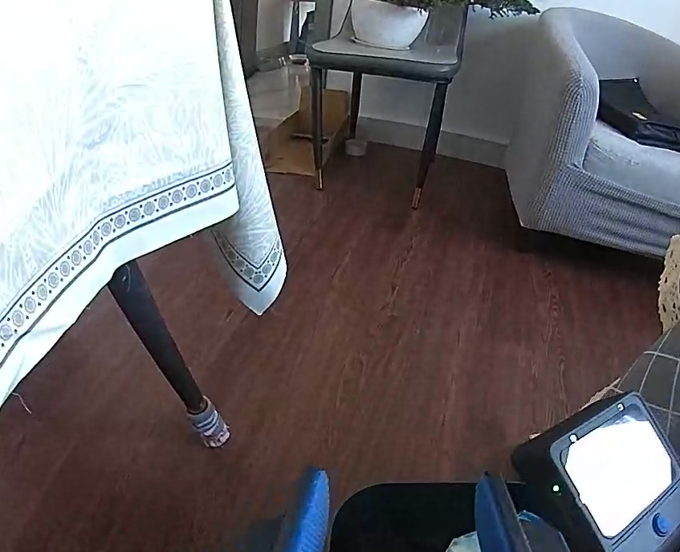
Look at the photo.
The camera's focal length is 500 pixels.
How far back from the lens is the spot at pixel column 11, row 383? 266 millimeters
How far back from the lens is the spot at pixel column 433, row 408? 827 millimeters
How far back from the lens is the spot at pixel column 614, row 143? 1026 millimeters
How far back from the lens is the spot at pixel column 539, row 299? 1098 millimeters
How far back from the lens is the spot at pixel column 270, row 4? 2599 millimeters
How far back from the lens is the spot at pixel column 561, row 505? 180 millimeters
